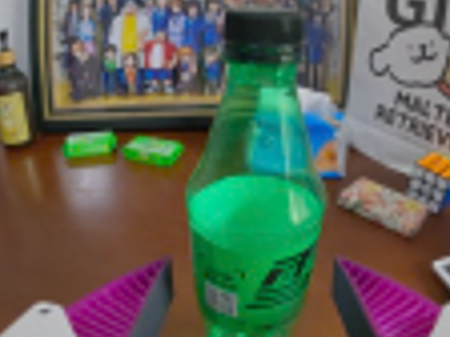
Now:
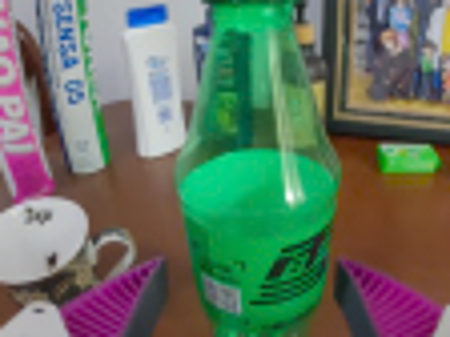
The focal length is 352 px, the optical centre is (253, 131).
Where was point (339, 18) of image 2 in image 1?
[41, 39]
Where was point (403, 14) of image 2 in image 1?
[89, 26]
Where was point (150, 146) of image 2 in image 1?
out of view
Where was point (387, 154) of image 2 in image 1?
[69, 143]
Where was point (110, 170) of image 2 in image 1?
out of view
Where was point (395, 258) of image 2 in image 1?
[37, 216]
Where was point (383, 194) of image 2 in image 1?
[57, 173]
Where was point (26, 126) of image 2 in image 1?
out of view
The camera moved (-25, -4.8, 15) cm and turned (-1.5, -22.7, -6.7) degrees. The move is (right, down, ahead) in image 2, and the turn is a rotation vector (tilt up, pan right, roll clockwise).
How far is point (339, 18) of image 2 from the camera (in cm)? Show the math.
Same point in image 1: (41, 39)
Lens distortion: too large to triangulate
Depth ≈ 47.8 cm
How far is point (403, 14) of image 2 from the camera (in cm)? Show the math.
Same point in image 1: (89, 26)
Lens distortion: too large to triangulate
Depth ≈ 46.2 cm
